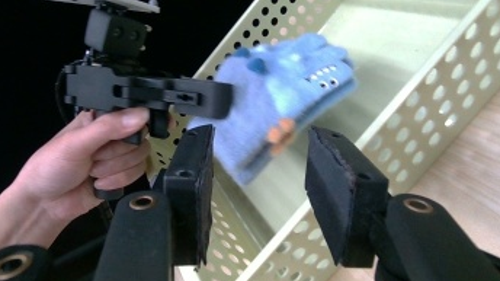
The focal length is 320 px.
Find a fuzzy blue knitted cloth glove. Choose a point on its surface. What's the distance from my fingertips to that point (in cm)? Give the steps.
Where the fingertips would meet: at (254, 145), depth ≈ 11.2 cm
Fuzzy blue knitted cloth glove: at (289, 77), depth ≈ 20.9 cm
Forward = object depth − fingertip depth = 20.9 − 11.2 = 9.7 cm
Right of the fingertips ≈ 3.1 cm
Down from the fingertips ≈ -3.9 cm
Distance = √(forward² + right² + down²) = √(9.7² + 3.1² + (-3.9)²) = 10.9 cm
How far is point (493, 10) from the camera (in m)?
0.16
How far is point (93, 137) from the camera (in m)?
0.23
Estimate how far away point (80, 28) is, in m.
0.75
